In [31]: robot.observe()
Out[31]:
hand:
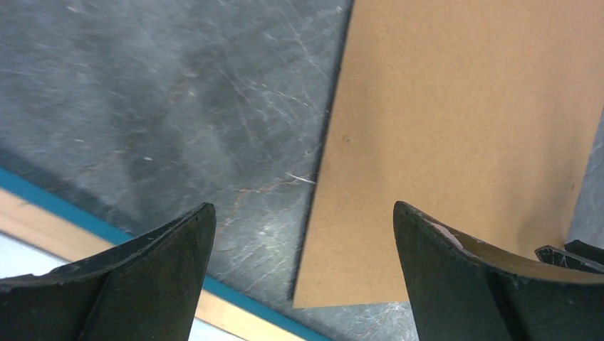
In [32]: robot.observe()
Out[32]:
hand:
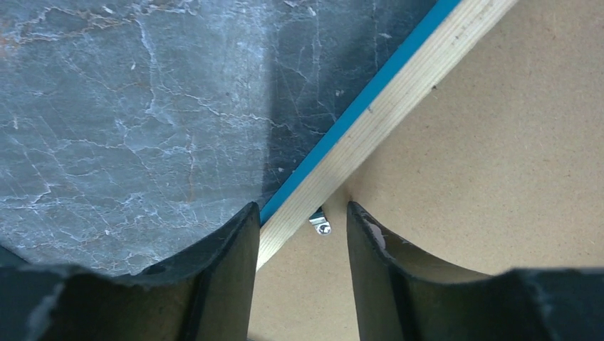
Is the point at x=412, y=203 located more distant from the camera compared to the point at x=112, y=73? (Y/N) Y
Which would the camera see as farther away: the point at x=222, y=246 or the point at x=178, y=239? The point at x=178, y=239
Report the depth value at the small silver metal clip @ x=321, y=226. Approximately 6 in
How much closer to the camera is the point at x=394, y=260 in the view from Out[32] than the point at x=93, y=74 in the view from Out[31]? 2 in
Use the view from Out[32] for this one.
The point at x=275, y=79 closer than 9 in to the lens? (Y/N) Y
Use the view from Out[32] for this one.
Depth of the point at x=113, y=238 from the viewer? Approximately 7 in
